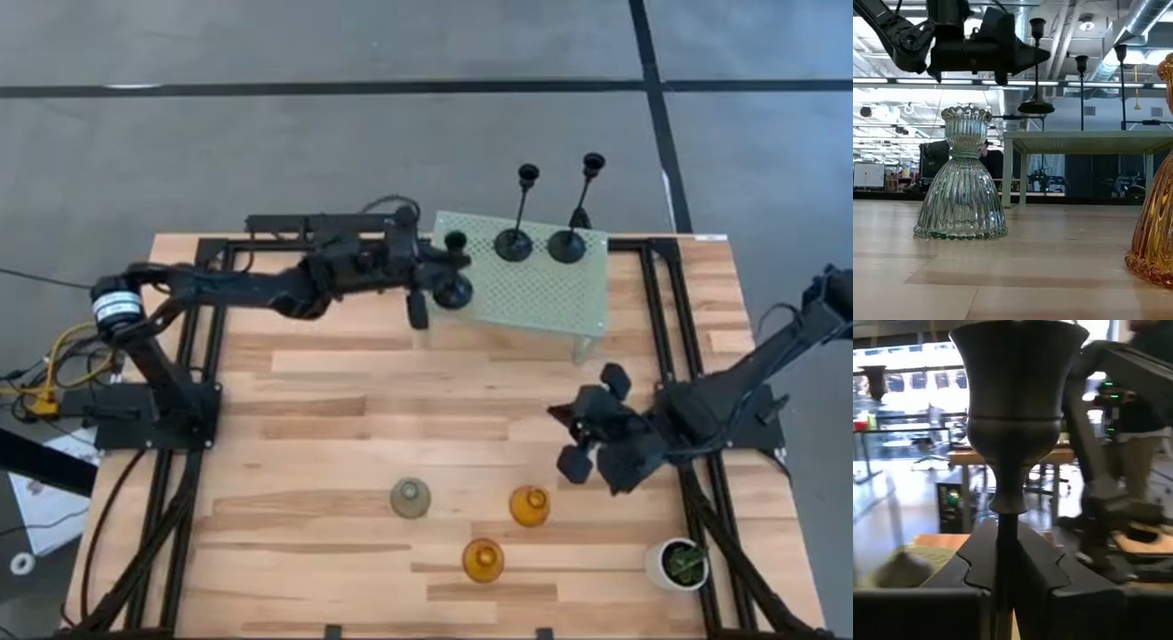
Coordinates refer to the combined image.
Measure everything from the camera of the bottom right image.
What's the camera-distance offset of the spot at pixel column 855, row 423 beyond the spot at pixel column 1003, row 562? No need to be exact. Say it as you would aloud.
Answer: three hundred seventy-four centimetres
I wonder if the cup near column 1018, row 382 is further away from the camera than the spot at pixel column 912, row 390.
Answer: no
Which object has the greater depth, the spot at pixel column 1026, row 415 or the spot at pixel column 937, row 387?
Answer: the spot at pixel column 937, row 387
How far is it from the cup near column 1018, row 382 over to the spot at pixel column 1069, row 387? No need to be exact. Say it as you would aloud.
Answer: forty-seven centimetres
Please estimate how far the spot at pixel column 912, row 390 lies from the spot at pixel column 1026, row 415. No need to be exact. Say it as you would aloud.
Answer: four hundred fifty-three centimetres
